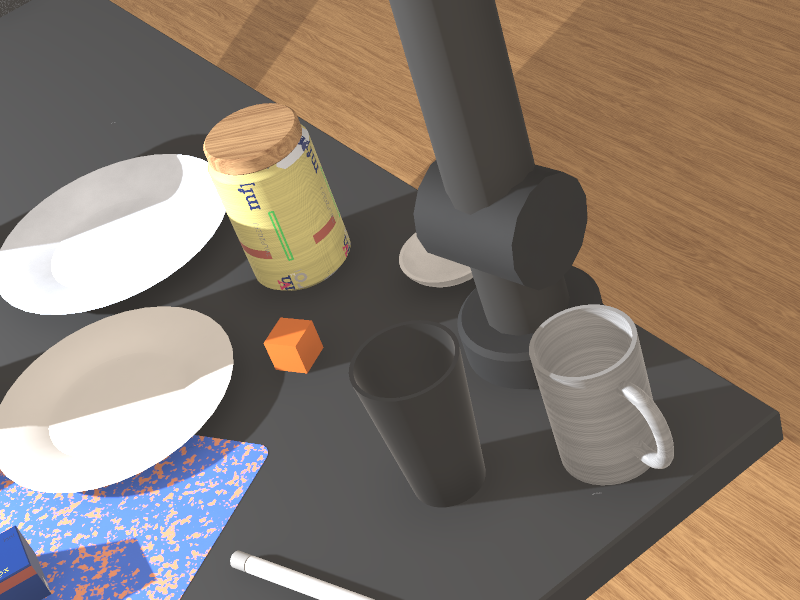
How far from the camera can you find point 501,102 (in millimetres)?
862

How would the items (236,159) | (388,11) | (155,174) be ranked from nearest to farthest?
1. (236,159)
2. (155,174)
3. (388,11)

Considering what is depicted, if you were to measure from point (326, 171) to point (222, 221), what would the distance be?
0.340 feet

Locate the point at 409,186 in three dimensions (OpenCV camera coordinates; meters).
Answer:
(0.008, -0.098, 1.209)

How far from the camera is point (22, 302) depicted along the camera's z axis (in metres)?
1.21

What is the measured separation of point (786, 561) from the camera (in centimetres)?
183.6

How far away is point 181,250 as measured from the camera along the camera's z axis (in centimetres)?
121.3

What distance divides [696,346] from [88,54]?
1067 mm

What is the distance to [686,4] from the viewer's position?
2942mm

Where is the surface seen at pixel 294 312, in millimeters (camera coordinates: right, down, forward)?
(-84, 10, 1121)

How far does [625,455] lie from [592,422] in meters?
0.04

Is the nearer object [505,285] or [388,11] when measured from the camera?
[505,285]

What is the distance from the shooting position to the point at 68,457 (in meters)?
1.06

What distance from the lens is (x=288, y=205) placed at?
1.08 m

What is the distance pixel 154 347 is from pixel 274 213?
0.15 metres

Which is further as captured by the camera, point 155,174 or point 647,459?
point 155,174

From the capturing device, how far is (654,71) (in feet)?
9.14

